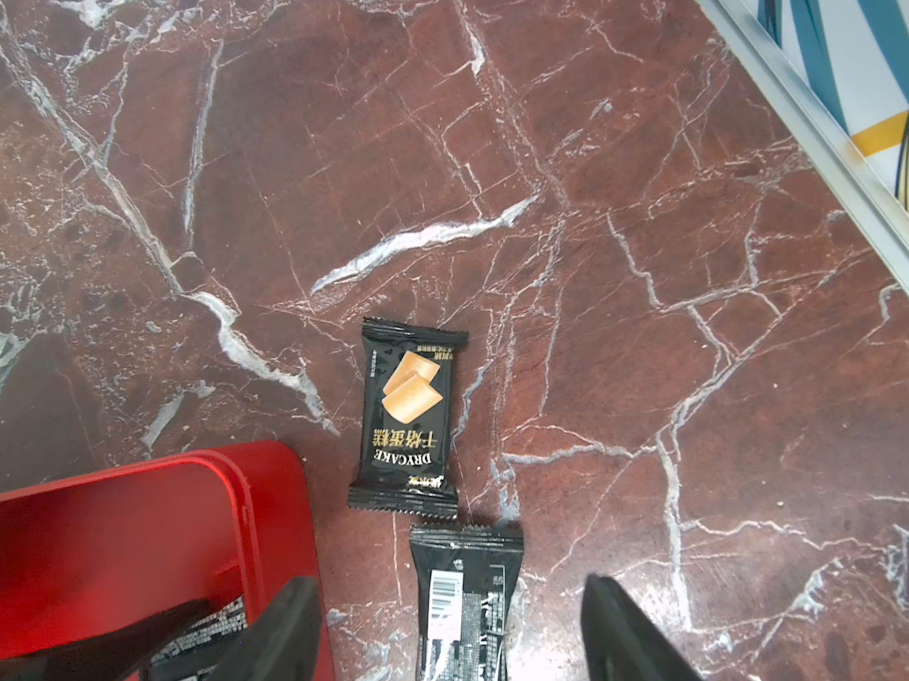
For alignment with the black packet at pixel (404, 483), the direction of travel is left.
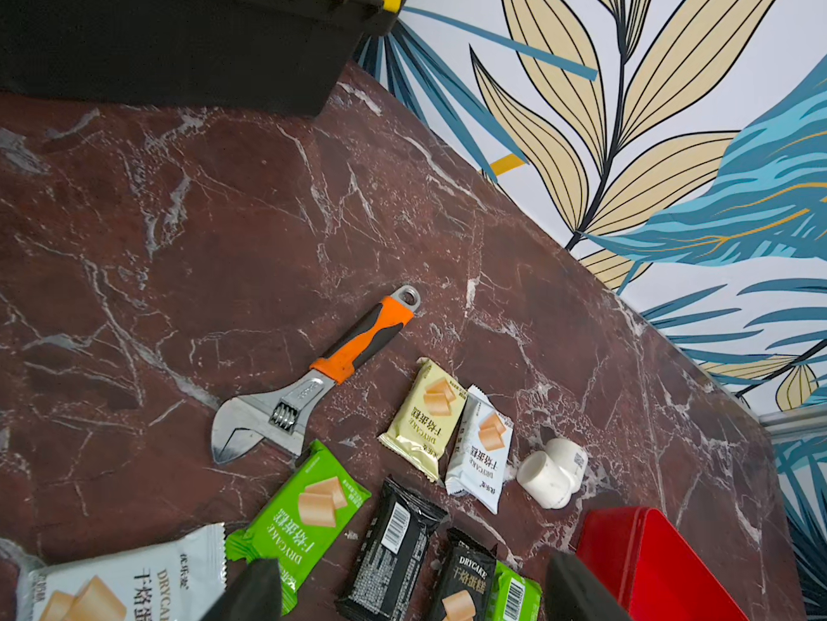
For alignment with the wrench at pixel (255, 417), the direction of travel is left.
